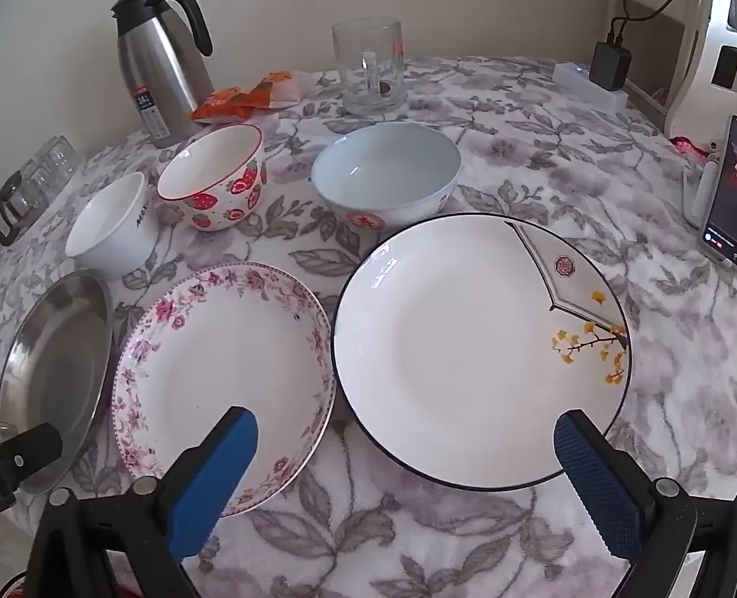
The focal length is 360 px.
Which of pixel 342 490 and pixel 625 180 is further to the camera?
pixel 625 180

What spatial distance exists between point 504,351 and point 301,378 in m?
0.129

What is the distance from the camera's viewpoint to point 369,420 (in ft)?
0.588

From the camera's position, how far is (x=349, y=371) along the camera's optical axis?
0.640 ft

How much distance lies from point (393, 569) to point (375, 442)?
0.078m

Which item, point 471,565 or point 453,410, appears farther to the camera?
point 453,410

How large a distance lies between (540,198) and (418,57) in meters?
0.396

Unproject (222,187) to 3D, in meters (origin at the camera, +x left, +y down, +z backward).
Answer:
(0.123, -0.092, -0.270)

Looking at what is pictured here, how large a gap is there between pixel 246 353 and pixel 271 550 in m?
0.134

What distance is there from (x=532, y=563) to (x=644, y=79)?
820 millimetres

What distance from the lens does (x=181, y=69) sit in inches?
15.34

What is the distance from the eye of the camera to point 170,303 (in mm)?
254

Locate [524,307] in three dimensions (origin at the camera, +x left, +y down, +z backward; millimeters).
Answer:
(-106, 6, -227)

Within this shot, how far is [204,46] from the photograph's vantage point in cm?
36.2

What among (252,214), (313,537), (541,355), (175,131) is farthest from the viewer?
(175,131)

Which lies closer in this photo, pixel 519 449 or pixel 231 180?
pixel 519 449

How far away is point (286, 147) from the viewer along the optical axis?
381 mm

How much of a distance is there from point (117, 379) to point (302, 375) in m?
0.150

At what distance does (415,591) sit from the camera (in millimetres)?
144

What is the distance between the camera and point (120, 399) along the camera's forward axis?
0.696 feet

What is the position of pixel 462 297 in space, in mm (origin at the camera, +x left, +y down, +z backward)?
(-64, -1, -239)

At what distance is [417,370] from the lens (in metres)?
0.217

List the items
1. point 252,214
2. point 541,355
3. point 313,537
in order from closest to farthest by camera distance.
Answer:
point 313,537 < point 541,355 < point 252,214
